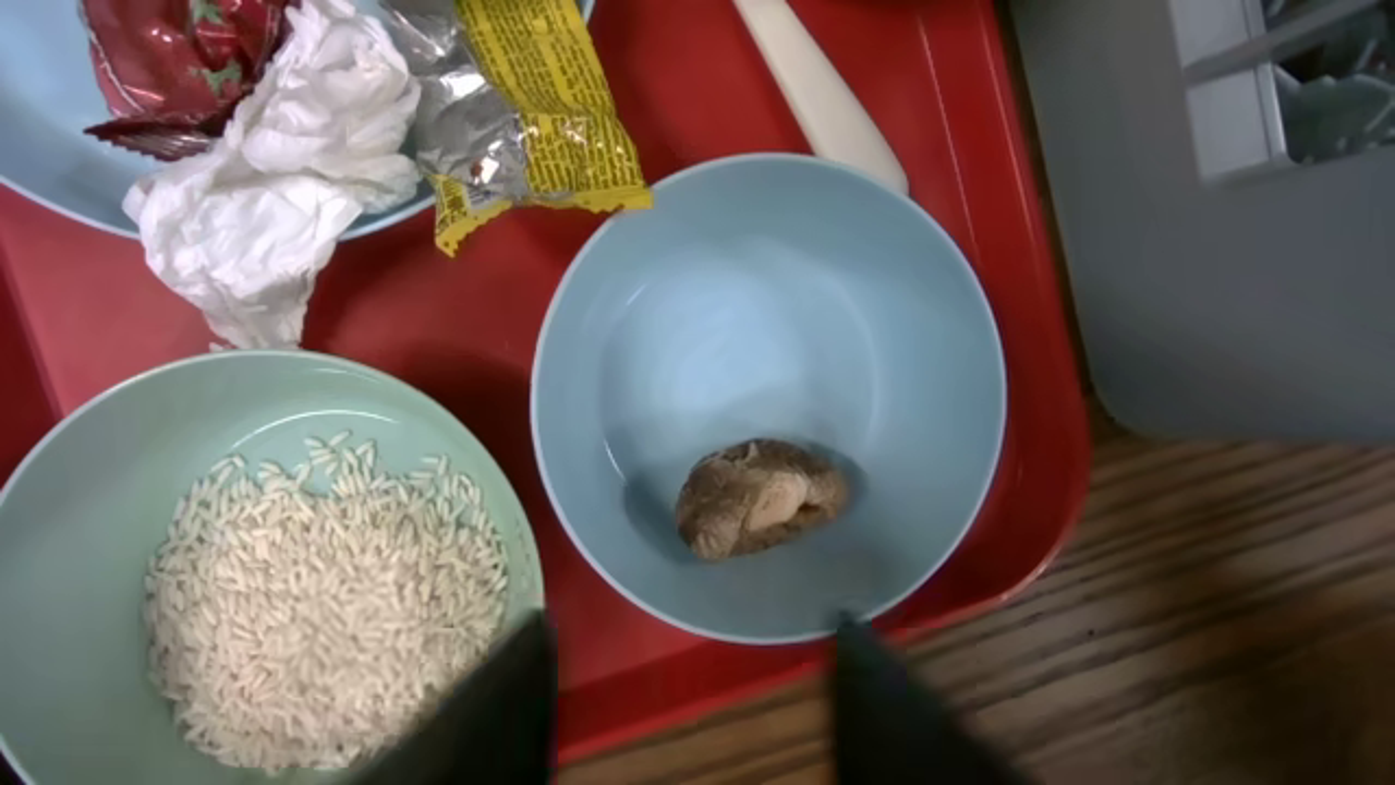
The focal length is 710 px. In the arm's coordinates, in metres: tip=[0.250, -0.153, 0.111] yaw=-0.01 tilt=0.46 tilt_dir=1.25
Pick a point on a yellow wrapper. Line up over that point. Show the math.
Yellow wrapper: at (535, 121)
Going straight down, the gripper lands at: (636, 505)
Error right in the image ≈ -0.027 m
Error up in the image ≈ 0.093 m
Image right, in the arm's axes = (cos(yaw), sin(yaw)) = (cos(-0.01), sin(-0.01)) = (1.000, -0.010)
Image up, in the arm's axes = (-sin(yaw), cos(yaw)) = (0.010, 1.000)
Move = error right × image right + error up × image up = -0.027 × (1.000, -0.010) + 0.093 × (0.010, 1.000) = (-0.026, 0.093) m
New position = tip + move = (0.250, -0.153) + (-0.026, 0.093) = (0.224, -0.060) m
Length of the move = √((-0.026)² + 0.093²) = 0.097 m
Lined up before moving (within 0.02 m)? 0.097 ≥ 0.02, so no
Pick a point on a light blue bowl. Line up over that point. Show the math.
Light blue bowl: at (761, 306)
Going straight down, the gripper lands at: (636, 505)
Error right in the image ≈ 0.038 m
Error up in the image ≈ 0.059 m
Image right, in the arm's axes = (cos(yaw), sin(yaw)) = (cos(-0.01), sin(-0.01)) = (1.000, -0.010)
Image up, in the arm's axes = (-sin(yaw), cos(yaw)) = (0.010, 1.000)
Move = error right × image right + error up × image up = 0.038 × (1.000, -0.010) + 0.059 × (0.010, 1.000) = (0.039, 0.059) m
New position = tip + move = (0.250, -0.153) + (0.039, 0.059) = (0.289, -0.094) m
Length of the move = √(0.039² + 0.059²) = 0.071 m
Lined up before moving (within 0.02 m)? 0.071 ≥ 0.02, so no
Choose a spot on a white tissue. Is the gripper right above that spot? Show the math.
White tissue: at (284, 197)
Going straight down, the gripper lands at: (636, 505)
Error right in the image ≈ -0.086 m
Error up in the image ≈ 0.079 m
Image right, in the arm's axes = (cos(yaw), sin(yaw)) = (cos(-0.01), sin(-0.01)) = (1.000, -0.010)
Image up, in the arm's axes = (-sin(yaw), cos(yaw)) = (0.010, 1.000)
Move = error right × image right + error up × image up = -0.086 × (1.000, -0.010) + 0.079 × (0.010, 1.000) = (-0.085, 0.080) m
New position = tip + move = (0.250, -0.153) + (-0.085, 0.080) = (0.165, -0.073) m
Length of the move = √((-0.085)² + 0.080²) = 0.117 m
Lined up (within 0.02 m)? 0.117 ≥ 0.02, so no
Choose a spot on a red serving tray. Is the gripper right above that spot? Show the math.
Red serving tray: at (720, 88)
Going straight down, the gripper lands at: (636, 505)
Error right in the image ≈ 0.025 m
Error up in the image ≈ 0.125 m
Image right, in the arm's axes = (cos(yaw), sin(yaw)) = (cos(-0.01), sin(-0.01)) = (1.000, -0.010)
Image up, in the arm's axes = (-sin(yaw), cos(yaw)) = (0.010, 1.000)
Move = error right × image right + error up × image up = 0.025 × (1.000, -0.010) + 0.125 × (0.010, 1.000) = (0.026, 0.125) m
New position = tip + move = (0.250, -0.153) + (0.026, 0.125) = (0.276, -0.028) m
Length of the move = √(0.026² + 0.125²) = 0.128 m
Lined up (within 0.02 m)? 0.128 ≥ 0.02, so no
